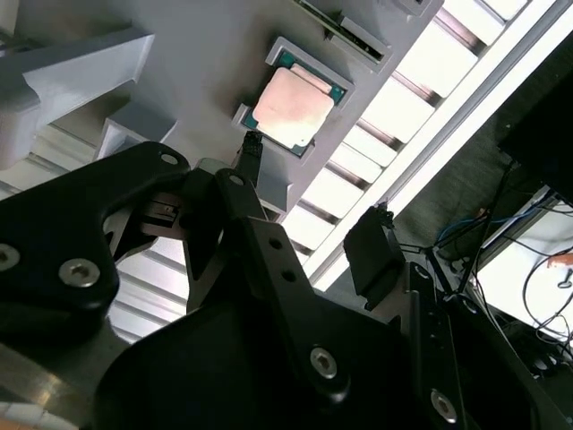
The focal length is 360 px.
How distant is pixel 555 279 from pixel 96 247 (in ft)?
5.28

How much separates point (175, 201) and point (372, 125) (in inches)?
7.57

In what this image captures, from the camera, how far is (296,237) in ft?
1.02

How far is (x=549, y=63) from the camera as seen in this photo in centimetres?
100.7

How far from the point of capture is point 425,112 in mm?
251

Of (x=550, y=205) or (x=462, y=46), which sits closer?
(x=462, y=46)

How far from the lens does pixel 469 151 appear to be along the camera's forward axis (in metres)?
1.17

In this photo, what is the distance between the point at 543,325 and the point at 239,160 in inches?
68.60

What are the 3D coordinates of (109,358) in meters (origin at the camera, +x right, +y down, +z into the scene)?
(-0.031, 0.025, 0.061)

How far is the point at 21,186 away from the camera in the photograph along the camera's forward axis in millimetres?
289

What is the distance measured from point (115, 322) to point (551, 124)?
1183mm

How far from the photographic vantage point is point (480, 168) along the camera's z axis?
3.933 feet

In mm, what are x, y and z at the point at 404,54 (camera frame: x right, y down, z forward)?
(76, -101, 224)

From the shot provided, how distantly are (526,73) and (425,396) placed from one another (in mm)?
252

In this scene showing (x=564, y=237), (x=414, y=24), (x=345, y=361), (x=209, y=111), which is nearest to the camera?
(x=345, y=361)

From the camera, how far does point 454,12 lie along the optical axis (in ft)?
0.71

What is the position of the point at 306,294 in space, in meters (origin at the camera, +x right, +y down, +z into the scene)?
(0.005, 0.018, 0.077)

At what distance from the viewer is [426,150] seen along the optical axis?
0.878 ft

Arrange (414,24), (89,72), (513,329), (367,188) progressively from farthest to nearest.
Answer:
(513,329) → (367,188) → (414,24) → (89,72)

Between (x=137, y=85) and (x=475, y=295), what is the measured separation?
1.19 meters

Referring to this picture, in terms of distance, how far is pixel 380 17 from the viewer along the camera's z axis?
0.697ft

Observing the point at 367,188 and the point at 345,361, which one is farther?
the point at 367,188

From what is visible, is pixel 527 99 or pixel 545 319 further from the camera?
pixel 545 319
